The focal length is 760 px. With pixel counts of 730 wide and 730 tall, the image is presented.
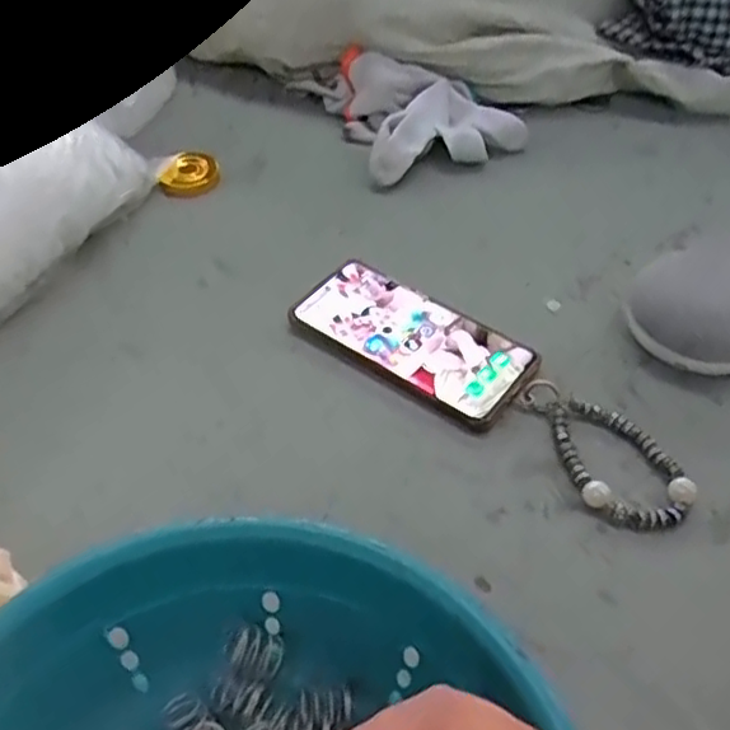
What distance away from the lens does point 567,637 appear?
15.68 inches

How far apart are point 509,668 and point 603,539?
0.16 meters

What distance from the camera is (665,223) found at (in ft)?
2.05

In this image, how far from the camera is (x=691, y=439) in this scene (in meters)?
0.47

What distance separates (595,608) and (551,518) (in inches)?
2.20

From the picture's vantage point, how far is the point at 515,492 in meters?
0.45

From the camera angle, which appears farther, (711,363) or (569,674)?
(711,363)

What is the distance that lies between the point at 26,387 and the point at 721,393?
18.10 inches

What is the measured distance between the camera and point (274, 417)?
0.50m

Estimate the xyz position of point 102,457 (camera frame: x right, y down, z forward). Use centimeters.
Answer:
(-16.8, 5.9, 48.6)

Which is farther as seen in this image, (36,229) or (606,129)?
(606,129)

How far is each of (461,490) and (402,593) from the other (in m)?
0.14

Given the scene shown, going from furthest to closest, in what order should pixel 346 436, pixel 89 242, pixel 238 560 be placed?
pixel 89 242 → pixel 346 436 → pixel 238 560

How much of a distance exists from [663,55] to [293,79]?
36.8cm

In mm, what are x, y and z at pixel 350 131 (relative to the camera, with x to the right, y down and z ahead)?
(-14, -220, 717)

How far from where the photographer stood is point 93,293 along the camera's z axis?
56.6cm

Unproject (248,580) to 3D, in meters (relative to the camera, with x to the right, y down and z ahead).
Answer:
(-0.053, 0.099, 0.348)

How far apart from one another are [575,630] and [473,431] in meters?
0.14

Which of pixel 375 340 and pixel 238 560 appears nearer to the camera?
pixel 238 560

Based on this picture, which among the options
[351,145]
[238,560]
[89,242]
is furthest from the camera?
[351,145]

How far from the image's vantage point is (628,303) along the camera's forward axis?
544 mm

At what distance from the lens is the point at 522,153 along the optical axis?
0.70m

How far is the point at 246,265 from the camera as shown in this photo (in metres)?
0.60
